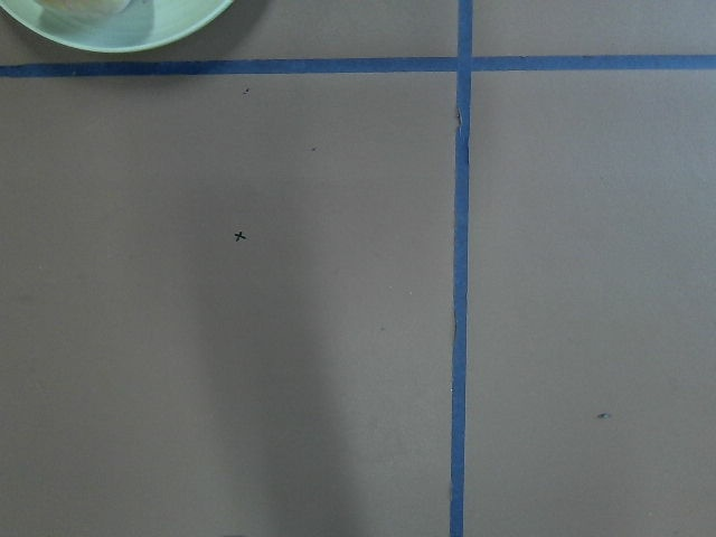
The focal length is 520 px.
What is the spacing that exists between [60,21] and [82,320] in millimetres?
215

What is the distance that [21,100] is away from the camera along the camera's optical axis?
385 mm

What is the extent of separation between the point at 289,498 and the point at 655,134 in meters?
0.384

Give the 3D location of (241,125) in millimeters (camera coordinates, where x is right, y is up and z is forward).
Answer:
(-87, 104, 381)

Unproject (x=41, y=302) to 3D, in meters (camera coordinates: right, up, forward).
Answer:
(-0.243, -0.027, 0.396)

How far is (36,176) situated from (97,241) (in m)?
0.067

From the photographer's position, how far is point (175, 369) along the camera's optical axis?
39.6 centimetres

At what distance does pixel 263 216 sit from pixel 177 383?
5.69 inches

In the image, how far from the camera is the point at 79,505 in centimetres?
40.7

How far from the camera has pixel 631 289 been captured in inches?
14.97

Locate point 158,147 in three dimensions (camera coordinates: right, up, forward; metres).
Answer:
(-0.149, 0.089, 0.384)

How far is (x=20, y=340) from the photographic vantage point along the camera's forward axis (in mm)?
398

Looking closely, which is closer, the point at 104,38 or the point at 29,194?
the point at 104,38

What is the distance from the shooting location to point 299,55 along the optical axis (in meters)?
0.375

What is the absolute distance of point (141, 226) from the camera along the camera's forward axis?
0.389 metres

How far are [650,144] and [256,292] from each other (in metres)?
0.307

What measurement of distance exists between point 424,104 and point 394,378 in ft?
0.669

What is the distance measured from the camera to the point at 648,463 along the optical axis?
0.389 m

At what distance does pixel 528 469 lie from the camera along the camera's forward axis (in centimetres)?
39.2

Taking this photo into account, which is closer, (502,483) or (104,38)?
(104,38)
